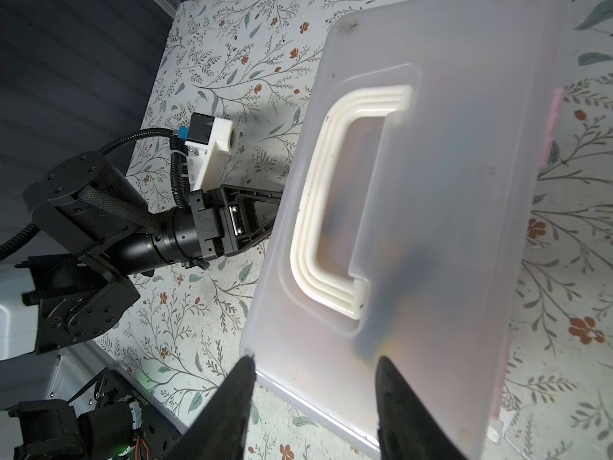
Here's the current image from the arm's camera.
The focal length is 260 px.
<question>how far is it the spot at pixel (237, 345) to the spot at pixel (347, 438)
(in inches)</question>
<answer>9.2</answer>
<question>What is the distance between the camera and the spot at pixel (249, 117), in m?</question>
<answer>0.407</answer>
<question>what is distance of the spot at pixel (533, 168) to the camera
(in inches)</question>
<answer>4.5</answer>
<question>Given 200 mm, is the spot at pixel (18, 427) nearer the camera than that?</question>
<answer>No.</answer>
